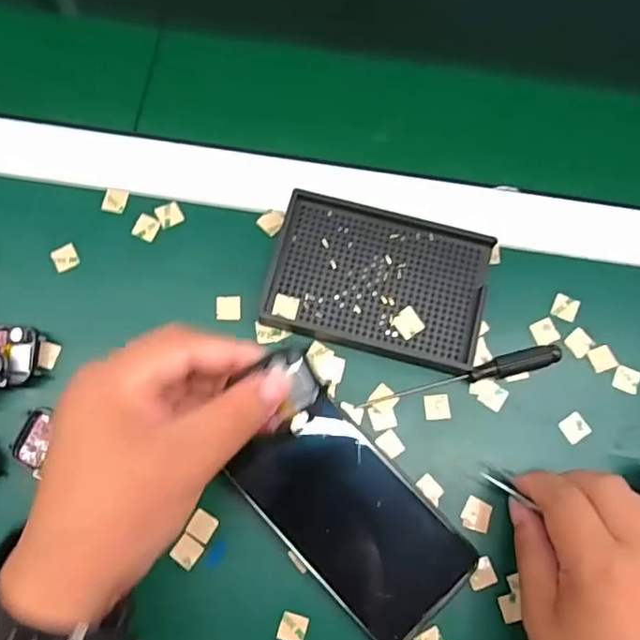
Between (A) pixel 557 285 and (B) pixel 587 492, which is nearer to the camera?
(B) pixel 587 492

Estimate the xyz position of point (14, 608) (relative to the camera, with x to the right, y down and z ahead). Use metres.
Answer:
(-0.120, 0.113, 0.222)

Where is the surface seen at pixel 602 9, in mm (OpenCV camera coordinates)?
(585, -644, 1223)

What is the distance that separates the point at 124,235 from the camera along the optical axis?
1.289 ft

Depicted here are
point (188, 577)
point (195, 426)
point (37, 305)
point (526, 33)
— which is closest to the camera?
point (195, 426)

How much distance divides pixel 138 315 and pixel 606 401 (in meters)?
0.308

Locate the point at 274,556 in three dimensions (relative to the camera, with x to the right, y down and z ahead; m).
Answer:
(-0.027, 0.141, 0.343)

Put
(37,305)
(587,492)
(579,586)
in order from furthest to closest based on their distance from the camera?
(37,305) → (587,492) → (579,586)

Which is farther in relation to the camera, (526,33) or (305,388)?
(526,33)

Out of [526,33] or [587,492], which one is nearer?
[587,492]

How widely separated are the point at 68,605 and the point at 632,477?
32.8 centimetres

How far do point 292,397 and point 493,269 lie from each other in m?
0.199

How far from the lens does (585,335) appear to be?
38.2 cm

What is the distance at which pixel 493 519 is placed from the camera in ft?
1.151

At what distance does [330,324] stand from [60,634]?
0.710 ft

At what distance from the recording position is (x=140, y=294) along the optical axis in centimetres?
38.3

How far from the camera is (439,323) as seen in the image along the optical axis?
36.9cm

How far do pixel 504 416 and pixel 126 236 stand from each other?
27.7 cm

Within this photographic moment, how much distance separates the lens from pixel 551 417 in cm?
37.1

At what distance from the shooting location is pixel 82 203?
1.303 ft

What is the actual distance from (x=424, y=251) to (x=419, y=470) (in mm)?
140

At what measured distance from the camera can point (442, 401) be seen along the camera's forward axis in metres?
0.368

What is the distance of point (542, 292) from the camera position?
0.392 metres
